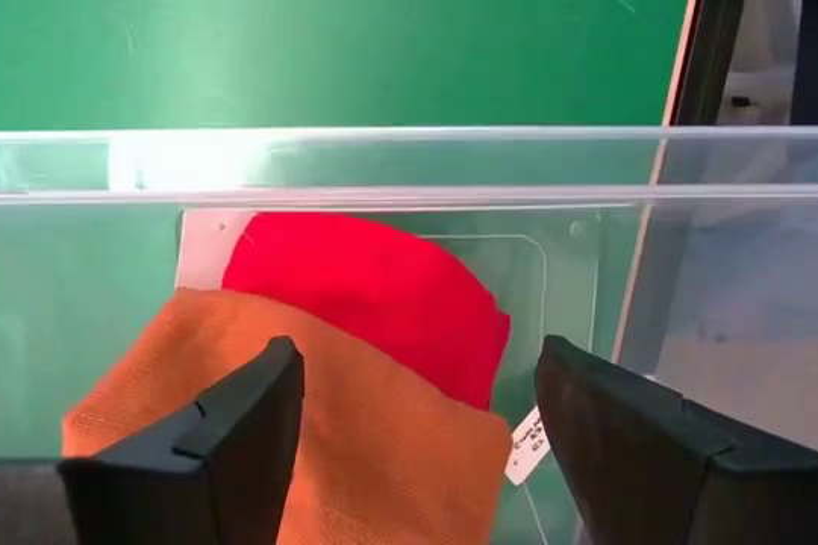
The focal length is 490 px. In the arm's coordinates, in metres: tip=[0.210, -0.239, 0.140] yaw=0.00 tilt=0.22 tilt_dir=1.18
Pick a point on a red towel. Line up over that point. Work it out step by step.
Red towel: at (376, 295)
Going straight down, the gripper lands at: (379, 292)
Error right in the image ≈ -0.001 m
Error up in the image ≈ -0.002 m
Image right, in the arm's axes = (cos(yaw), sin(yaw)) = (cos(0.00), sin(0.00)) = (1.000, 0.000)
Image up, in the arm's axes = (-sin(yaw), cos(yaw)) = (0.000, 1.000)
Move = error right × image right + error up × image up = -0.001 × (1.000, 0.000) + (-0.002) × (0.000, 1.000) = (-0.001, -0.002) m
New position = tip + move = (0.210, -0.239) + (-0.001, -0.002) = (0.209, -0.241) m
Length of the move = √((-0.001)² + (-0.002)²) = 0.002 m
Lined up before the move (within 0.02 m)? 0.002 < 0.02, so yes
